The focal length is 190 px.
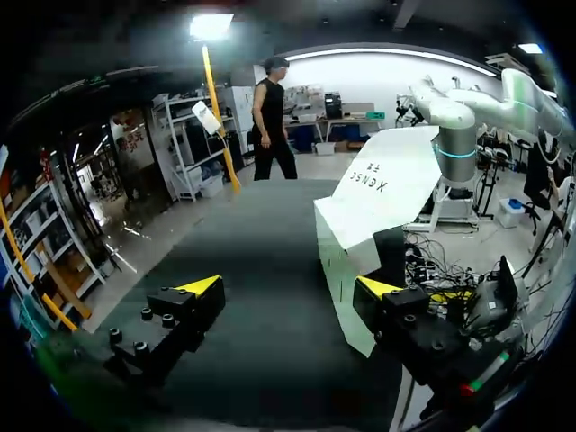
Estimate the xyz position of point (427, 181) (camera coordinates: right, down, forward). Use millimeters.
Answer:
(148, -32, 163)

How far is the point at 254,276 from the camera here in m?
0.41

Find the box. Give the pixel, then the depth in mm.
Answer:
[373, 194], 239 mm

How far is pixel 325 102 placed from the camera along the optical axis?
380.1cm

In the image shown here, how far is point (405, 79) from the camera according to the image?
308.2 centimetres

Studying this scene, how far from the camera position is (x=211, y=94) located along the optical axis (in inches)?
38.32

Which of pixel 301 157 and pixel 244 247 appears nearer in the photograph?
pixel 244 247

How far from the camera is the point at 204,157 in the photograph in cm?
308.0

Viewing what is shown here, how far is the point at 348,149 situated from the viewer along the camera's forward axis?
3981mm

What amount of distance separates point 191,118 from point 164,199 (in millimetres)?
1576

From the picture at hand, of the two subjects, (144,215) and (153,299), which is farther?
(144,215)

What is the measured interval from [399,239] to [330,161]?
335.5 cm

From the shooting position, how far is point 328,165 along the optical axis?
11.288 feet

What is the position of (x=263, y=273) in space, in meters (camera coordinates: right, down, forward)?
(-0.061, 0.143, 0.420)

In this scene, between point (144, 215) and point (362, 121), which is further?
point (362, 121)

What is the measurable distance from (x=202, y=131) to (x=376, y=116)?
3.64 metres

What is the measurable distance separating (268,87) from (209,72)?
76.1 centimetres

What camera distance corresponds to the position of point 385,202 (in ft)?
0.69
